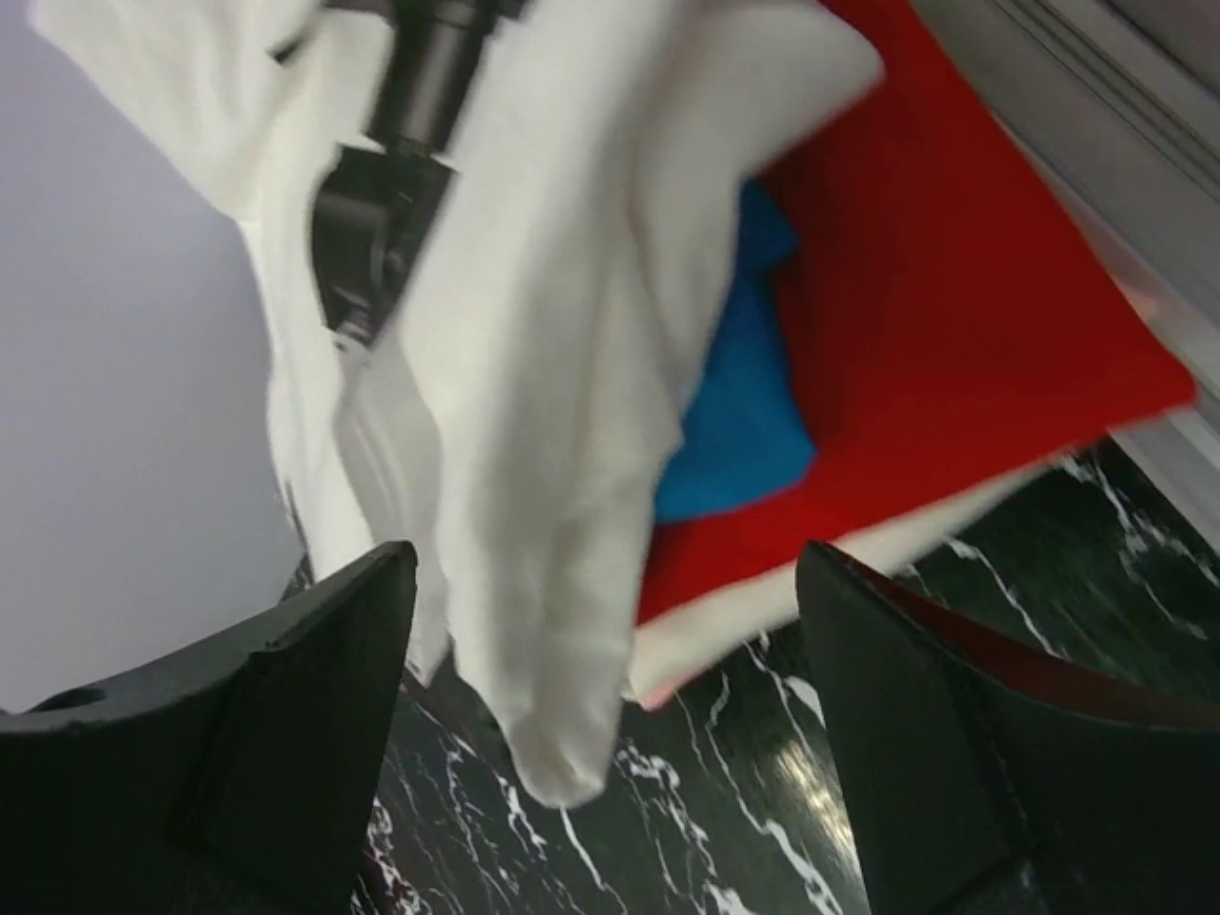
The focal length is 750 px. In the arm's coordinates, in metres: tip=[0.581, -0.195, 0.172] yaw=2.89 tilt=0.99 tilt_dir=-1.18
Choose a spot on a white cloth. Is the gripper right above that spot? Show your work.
White cloth: pixel (502, 437)
Where the gripper would land: (808, 503)
Offset right in the image ≈ -0.035 m
Offset up in the image ≈ 0.023 m
Image right, in the arm's axes = (cos(yaw), sin(yaw)) = (cos(2.89), sin(2.89)) = (-0.969, 0.249)
Image up, in the arm's axes = (-sin(yaw), cos(yaw)) = (-0.249, -0.969)
Move = offset right × image right + offset up × image up = -0.035 × (-0.969, 0.249) + 0.023 × (-0.249, -0.969) = (0.028, -0.031) m
Target = tip + move = (0.581, -0.195) + (0.028, -0.031) = (0.609, -0.226) m
Distance to move = √(0.028² + (-0.031)²) = 0.042 m
Lined up (within 0.02 m)? 0.042 ≥ 0.02, so no
